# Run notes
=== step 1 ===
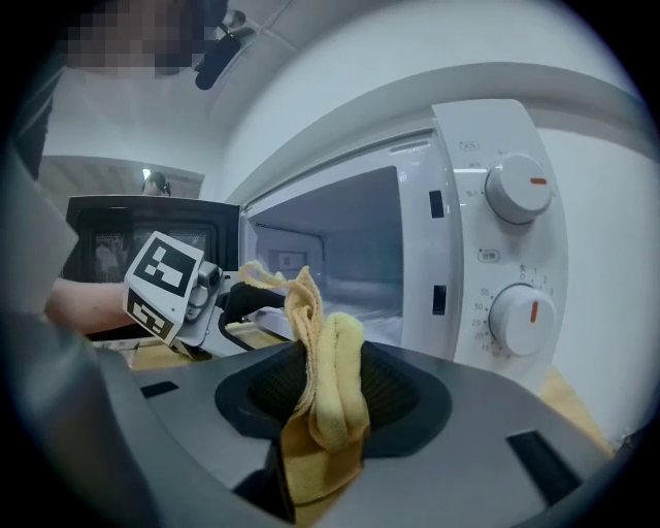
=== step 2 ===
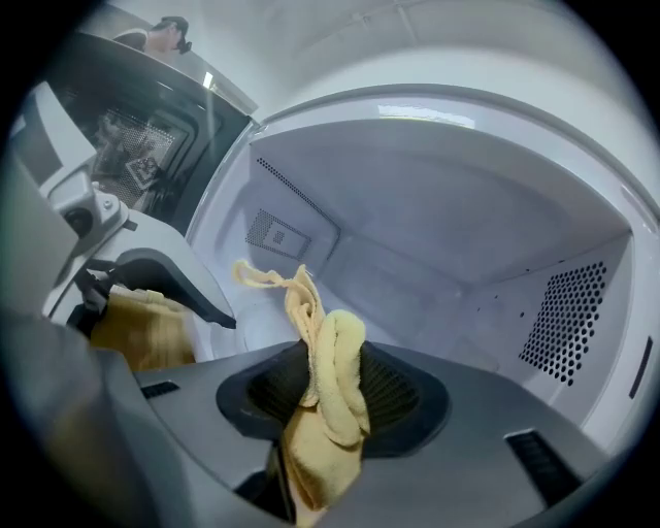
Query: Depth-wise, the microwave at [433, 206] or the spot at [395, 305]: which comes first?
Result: Going with the microwave at [433, 206].
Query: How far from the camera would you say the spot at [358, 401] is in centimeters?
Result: I'd say 7.7 cm.
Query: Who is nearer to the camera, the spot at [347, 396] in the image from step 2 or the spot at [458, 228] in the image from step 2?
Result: Going with the spot at [347, 396] in the image from step 2.
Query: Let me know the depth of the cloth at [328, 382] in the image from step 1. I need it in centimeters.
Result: It's 8.1 cm away.
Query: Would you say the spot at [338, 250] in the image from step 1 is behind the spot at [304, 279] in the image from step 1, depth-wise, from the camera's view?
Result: Yes.
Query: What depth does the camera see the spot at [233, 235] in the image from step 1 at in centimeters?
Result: 27.3 cm from the camera.
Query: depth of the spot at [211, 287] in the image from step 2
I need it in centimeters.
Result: It's roughly 9.6 cm from the lens.
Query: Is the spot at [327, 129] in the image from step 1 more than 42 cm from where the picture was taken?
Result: Yes.
